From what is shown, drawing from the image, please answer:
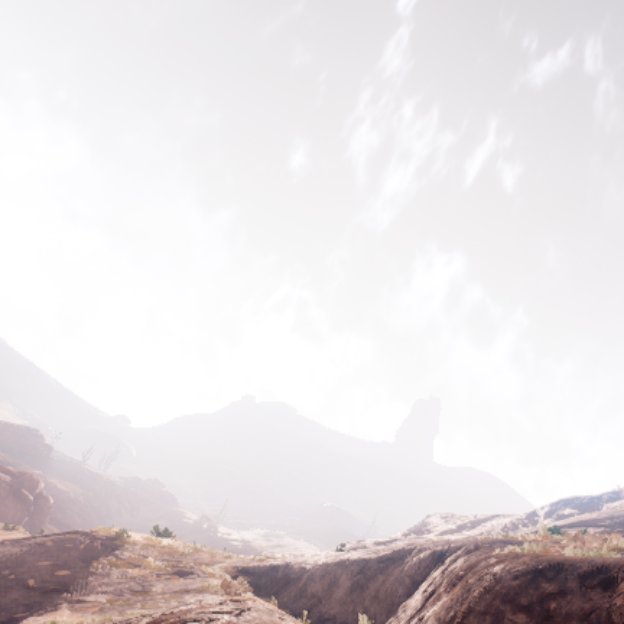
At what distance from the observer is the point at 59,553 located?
1646cm

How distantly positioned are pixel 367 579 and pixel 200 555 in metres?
8.23

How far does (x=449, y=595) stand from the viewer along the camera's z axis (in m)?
8.33

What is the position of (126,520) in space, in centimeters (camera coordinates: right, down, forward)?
(-2756, 3144, 6721)

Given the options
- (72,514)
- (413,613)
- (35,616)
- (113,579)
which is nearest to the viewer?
(413,613)

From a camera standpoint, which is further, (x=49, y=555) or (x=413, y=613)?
(x=49, y=555)

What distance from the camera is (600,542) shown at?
35.0ft

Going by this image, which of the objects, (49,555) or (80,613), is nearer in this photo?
(80,613)

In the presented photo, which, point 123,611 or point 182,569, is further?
point 182,569

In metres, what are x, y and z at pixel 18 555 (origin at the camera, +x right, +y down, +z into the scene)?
(-10.49, 8.79, 16.11)

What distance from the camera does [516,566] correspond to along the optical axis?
26.5 feet

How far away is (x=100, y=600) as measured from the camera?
13.6m

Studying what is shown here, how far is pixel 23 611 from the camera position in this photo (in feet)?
42.3

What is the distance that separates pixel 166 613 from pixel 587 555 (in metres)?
7.60

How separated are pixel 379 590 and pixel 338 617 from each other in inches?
58.7

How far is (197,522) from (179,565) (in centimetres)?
5849

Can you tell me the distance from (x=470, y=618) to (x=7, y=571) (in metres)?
15.3

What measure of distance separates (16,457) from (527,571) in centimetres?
7525

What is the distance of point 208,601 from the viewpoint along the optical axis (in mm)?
7051

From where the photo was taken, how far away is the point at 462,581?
854cm

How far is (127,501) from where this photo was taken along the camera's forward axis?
7029 centimetres

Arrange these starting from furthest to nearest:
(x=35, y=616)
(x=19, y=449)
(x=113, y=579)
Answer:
1. (x=19, y=449)
2. (x=113, y=579)
3. (x=35, y=616)

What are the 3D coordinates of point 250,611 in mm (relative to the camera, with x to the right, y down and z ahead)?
(-801, 3975, 5825)
